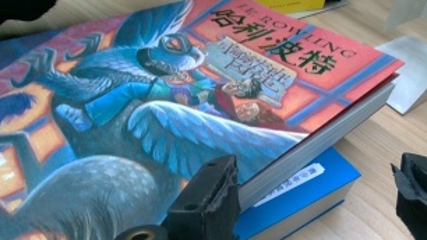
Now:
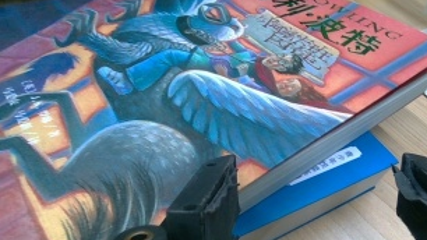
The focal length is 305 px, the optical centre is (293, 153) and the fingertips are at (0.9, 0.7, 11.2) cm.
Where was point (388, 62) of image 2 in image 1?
[343, 80]
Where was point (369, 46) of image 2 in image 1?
[325, 66]
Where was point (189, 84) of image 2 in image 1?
[150, 115]
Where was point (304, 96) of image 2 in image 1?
[262, 120]
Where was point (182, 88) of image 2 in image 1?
[142, 120]
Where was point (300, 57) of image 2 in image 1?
[259, 81]
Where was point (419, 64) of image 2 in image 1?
[372, 80]
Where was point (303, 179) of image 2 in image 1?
[267, 199]
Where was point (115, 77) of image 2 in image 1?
[73, 114]
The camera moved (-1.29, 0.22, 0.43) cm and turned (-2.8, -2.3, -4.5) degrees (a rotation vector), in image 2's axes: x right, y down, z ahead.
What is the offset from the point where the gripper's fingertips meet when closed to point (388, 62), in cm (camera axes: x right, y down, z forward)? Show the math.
Match in image 1: (343, 80)
Lens distortion: small
Without the rotation = (343, 80) rotated by (2.8, 2.3, 4.5) degrees = (363, 68)
Shift in x = 363 - 388 = -25 px
Pixels from centre = 363 - 293 = 70 px
Depth = (focal length * move right - pixels from centre * move ahead) / shift = (305 * (-1.29) - 70 * 0.43) / (-25) = (-393.45 - 30.1) / (-25) = -423.55 / (-25) = 16.9 cm
Right of the camera = (x - centre x) * depth / focal length = (388 - 293) * 16.9 / 305 = 5.3 cm
Down from the camera = (y - centre y) * depth / focal length = (62 - 153) * 16.9 / 305 = -5.0 cm
Offset = (right, down, depth) - fingertips = (5.3, -5.0, 16.9) - (0.9, 0.7, 11.2) = (4.4, -5.7, 5.7) cm
Between the fingers? no
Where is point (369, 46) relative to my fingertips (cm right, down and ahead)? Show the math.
Match in image 1: (325, 66)
Lens distortion: small
Without the rotation = (325, 66) rotated by (2.8, 2.3, 4.5) degrees = (345, 52)
Shift in x = 345 - 369 = -24 px
Pixels from centre = 345 - 293 = 52 px
Depth = (focal length * move right - pixels from centre * move ahead) / shift = (305 * (-1.29) - 52 * 0.43) / (-24) = (-393.45 - 22.36) / (-24) = -415.81 / (-24) = 17.3 cm
Right of the camera = (x - centre x) * depth / focal length = (369 - 293) * 17.3 / 305 = 4.3 cm
Down from the camera = (y - centre y) * depth / focal length = (46 - 153) * 17.3 / 305 = -6.1 cm
Offset = (right, down, depth) - fingertips = (4.3, -6.1, 17.3) - (0.9, 0.7, 11.2) = (3.4, -6.8, 6.1) cm
Between the fingers? no
